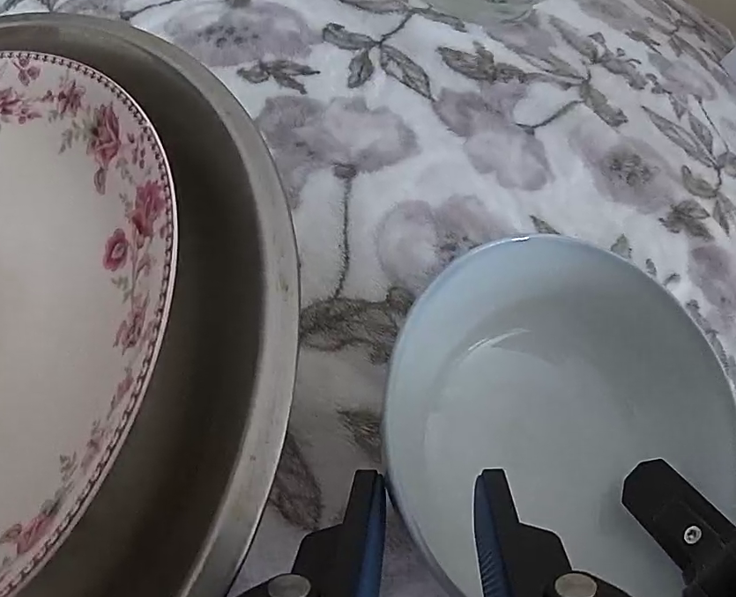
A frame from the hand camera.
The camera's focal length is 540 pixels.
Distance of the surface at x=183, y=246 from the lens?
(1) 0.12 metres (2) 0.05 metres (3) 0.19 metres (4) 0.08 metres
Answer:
1
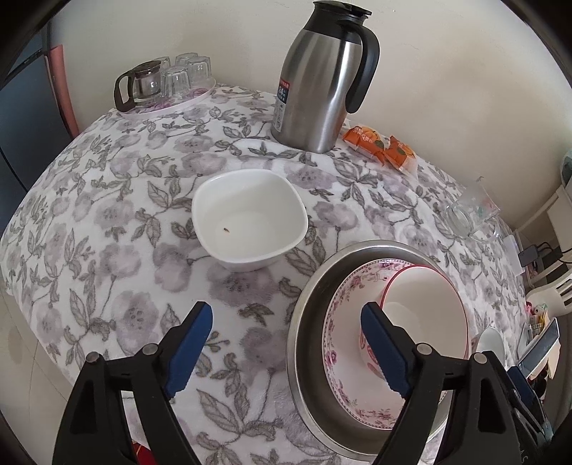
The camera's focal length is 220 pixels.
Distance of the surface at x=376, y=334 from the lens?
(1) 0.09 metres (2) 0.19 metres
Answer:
1
